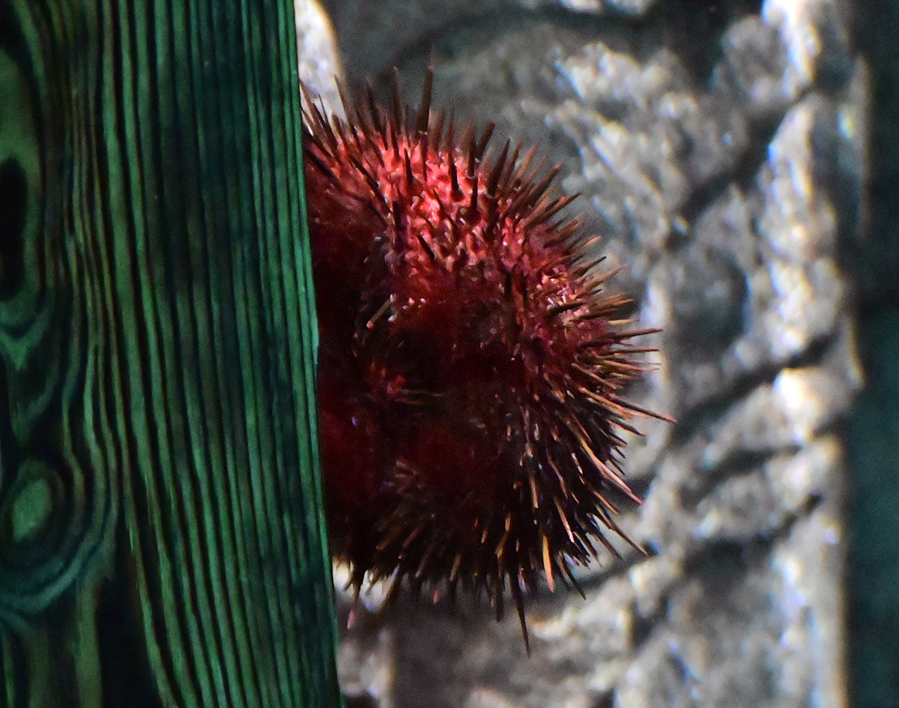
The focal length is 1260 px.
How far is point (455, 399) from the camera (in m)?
0.28
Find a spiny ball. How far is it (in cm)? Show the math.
Location: (461, 359)
Edges: (398, 94), (520, 614)
Apparent size = sqrt((520 - 398)^2 + (614 - 94)^2) = 534 px
True size ≈ 12.0 cm
Depth = focal length * true size / apparent size = 1260 * 12.0 / 534 = 28.3 cm
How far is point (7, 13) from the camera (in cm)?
19.9
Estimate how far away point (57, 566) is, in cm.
20.7
